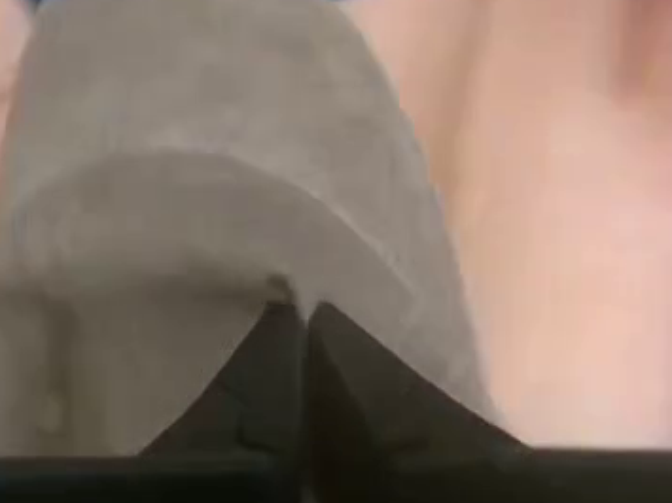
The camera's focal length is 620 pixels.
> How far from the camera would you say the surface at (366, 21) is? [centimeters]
About 26.9 cm.
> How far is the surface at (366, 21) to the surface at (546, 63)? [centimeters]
About 8.7 cm apart.
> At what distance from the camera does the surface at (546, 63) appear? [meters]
Close to 0.293 m.
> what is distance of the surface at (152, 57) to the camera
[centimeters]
The depth is 14.9 cm.
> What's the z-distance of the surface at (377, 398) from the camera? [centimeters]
The camera is 7.3 cm from the surface at (377, 398).
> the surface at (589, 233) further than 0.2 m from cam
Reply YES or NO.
YES.
